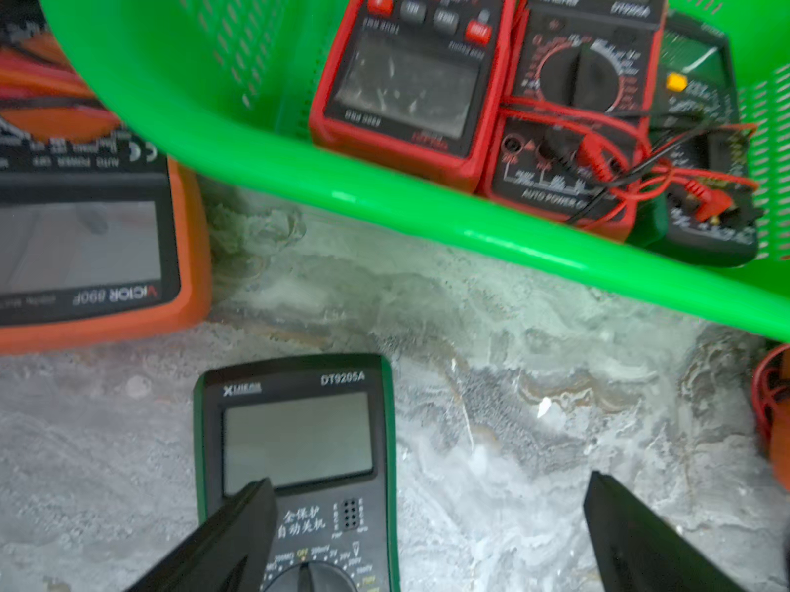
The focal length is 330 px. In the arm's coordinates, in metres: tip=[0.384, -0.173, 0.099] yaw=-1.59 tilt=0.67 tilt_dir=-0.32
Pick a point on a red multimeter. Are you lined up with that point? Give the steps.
Red multimeter: at (410, 89)
Going straight down, the gripper lands at: (398, 440)
Offset right in the image: about -0.002 m
Offset up in the image: about 0.144 m
Image right, in the arm's axes = (cos(yaw), sin(yaw)) = (cos(-1.59), sin(-1.59)) = (-0.019, -1.000)
Image up, in the arm's axes = (-sin(yaw), cos(yaw)) = (1.000, -0.019)
Move = offset right * image right + offset up * image up = -0.002 * (-0.019, -1.000) + 0.144 * (1.000, -0.019) = (0.144, -0.001) m
Goal = tip + move = (0.384, -0.173) + (0.144, -0.001) = (0.528, -0.174) m
Distance to move = sqrt(0.144^2 + (-0.001)^2) = 0.144 m
Lined up (within 0.02 m)? 0.144 >= 0.02, so no
